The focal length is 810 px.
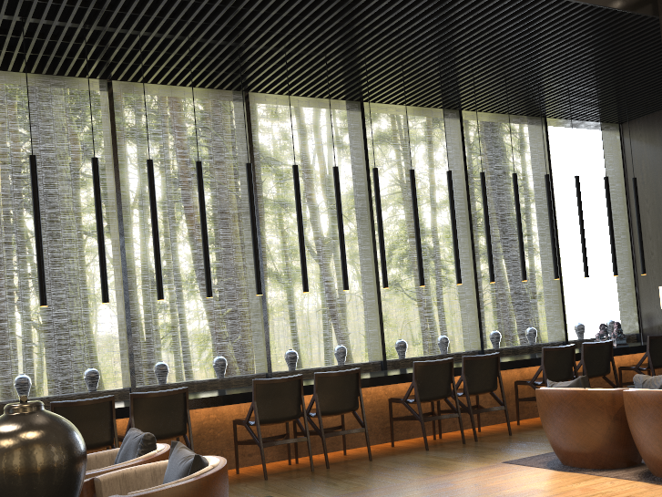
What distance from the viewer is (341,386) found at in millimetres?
7052

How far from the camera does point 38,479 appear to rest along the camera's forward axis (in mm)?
2116

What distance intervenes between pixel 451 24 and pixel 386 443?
13.6 ft

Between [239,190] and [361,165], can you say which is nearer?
[239,190]

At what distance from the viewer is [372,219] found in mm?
9786

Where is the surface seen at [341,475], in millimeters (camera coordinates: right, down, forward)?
(87, 1825, 6381)

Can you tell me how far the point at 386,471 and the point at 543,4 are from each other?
14.4ft

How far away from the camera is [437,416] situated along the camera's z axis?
295 inches

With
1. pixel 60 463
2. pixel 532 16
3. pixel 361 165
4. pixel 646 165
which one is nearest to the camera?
pixel 60 463

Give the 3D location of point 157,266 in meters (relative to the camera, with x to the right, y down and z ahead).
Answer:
(-1.53, 0.17, 7.26)

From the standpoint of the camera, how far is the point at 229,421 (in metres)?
7.33

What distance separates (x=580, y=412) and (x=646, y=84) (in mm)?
6044

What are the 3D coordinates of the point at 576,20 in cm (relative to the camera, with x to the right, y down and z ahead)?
(238, -219, 787)

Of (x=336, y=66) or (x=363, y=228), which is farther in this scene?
(x=363, y=228)

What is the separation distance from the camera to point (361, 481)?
6014 millimetres

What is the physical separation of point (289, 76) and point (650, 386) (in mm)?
5264

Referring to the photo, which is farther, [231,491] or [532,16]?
[532,16]

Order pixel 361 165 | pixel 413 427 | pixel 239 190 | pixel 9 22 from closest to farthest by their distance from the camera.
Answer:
pixel 9 22 < pixel 413 427 < pixel 239 190 < pixel 361 165

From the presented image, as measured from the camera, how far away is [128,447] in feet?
14.4

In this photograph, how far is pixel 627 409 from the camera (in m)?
5.15

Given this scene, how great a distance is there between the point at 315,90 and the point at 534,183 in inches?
143

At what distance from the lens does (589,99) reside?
10.7 m

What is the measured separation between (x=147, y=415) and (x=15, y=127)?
16324 millimetres
